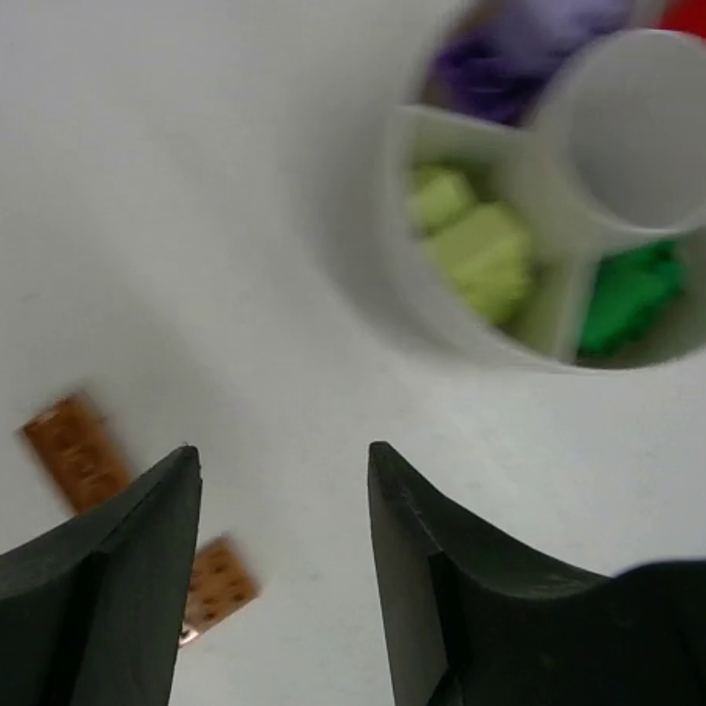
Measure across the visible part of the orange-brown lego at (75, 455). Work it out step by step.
Physical span ≈ 3.2 cm
Edges: (49, 473), (106, 435)
Span in pixels = sqrt((106 - 49)^2 + (473 - 435)^2) = 69 px
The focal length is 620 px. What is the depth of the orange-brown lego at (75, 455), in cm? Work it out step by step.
Distance from the camera = focal length * physical span / span in pixels = 620 * 3.2 / 69 = 28.8 cm
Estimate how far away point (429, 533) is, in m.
0.090
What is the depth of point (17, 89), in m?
0.297
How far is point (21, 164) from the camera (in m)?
0.297
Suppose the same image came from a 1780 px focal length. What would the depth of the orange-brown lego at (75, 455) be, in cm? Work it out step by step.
Distance from the camera = focal length * physical span / span in pixels = 1780 * 3.2 / 69 = 82.6 cm
